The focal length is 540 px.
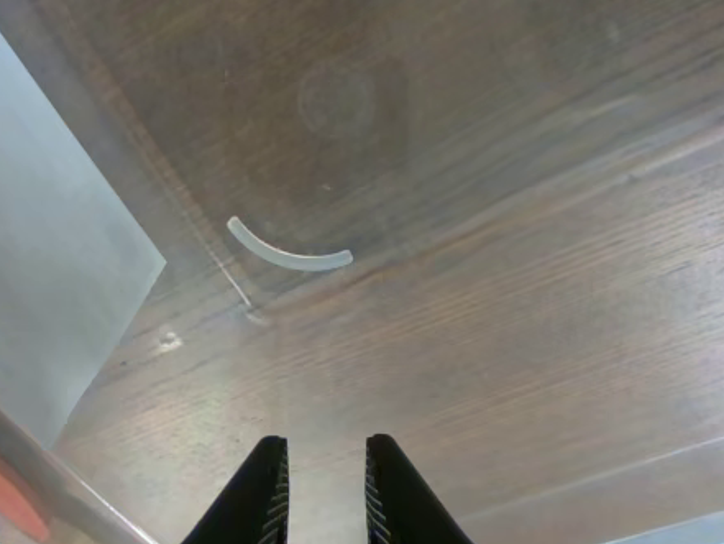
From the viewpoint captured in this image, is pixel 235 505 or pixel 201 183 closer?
pixel 235 505

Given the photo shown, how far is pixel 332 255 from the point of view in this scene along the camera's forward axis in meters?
0.165

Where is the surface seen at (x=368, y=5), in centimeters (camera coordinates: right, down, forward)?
(0.1, -6.6, 13.2)

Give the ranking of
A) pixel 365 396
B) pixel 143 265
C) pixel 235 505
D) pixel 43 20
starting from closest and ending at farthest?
1. pixel 235 505
2. pixel 43 20
3. pixel 143 265
4. pixel 365 396

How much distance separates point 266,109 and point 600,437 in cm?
17.4

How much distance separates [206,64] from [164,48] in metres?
0.011

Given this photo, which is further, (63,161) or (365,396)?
(365,396)

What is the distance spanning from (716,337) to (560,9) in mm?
127

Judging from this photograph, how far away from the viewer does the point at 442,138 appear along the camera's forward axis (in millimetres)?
150

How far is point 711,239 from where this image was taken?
0.170m

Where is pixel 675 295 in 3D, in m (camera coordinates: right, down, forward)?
(0.103, 0.008, 0.180)

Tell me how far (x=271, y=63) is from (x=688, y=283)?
5.80 inches

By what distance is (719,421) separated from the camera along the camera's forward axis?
210mm

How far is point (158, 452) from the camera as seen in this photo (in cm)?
20.3

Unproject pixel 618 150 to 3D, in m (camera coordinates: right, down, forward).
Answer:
(0.072, -0.034, 0.154)

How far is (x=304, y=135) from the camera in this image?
0.147m

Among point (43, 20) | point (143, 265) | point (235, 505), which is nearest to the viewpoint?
point (235, 505)

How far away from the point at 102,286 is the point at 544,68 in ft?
0.464

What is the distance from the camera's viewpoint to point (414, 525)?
0.204 ft

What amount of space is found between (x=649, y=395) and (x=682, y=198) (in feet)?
0.258

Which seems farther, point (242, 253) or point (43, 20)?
point (242, 253)

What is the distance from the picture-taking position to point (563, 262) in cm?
17.1

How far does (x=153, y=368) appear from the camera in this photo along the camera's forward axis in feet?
0.599
